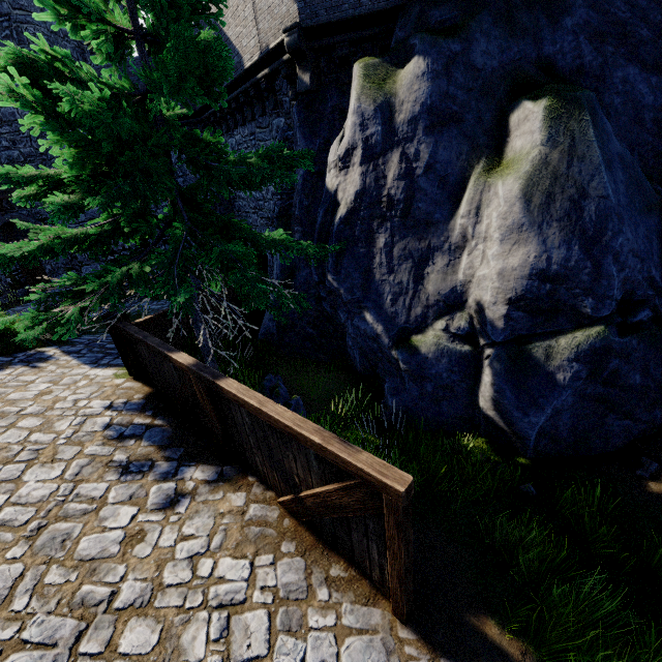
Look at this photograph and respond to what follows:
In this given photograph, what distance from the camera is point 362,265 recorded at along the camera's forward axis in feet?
24.7

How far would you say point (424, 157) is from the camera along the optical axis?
6836mm

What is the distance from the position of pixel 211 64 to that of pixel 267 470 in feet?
18.6

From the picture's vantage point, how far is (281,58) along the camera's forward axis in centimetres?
940

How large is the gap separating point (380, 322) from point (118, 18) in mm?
6887

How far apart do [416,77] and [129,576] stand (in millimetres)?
9358

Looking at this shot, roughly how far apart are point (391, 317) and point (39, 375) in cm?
731

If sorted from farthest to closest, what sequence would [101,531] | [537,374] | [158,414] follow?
1. [537,374]
2. [158,414]
3. [101,531]

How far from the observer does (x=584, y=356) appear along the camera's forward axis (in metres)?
5.67

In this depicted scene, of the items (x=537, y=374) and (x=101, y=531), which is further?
(x=537, y=374)

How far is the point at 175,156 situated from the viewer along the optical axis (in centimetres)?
1808

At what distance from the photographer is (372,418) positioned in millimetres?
7570

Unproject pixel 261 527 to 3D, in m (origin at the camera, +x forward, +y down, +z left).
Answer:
(3.90, 2.31, 0.82)

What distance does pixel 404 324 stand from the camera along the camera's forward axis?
7125mm

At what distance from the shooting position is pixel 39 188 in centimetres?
543

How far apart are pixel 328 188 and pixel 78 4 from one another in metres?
4.99

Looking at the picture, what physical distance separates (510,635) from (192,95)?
8.06m

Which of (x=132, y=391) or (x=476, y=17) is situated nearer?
(x=132, y=391)

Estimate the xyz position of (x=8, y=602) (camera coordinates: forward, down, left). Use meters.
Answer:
(3.08, 2.53, 3.00)

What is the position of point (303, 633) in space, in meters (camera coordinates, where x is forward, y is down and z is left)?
(3.06, 2.80, 0.25)

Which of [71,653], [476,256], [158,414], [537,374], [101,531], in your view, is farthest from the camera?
[476,256]

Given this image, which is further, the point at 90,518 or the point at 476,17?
the point at 476,17

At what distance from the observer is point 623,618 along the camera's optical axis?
12.3ft
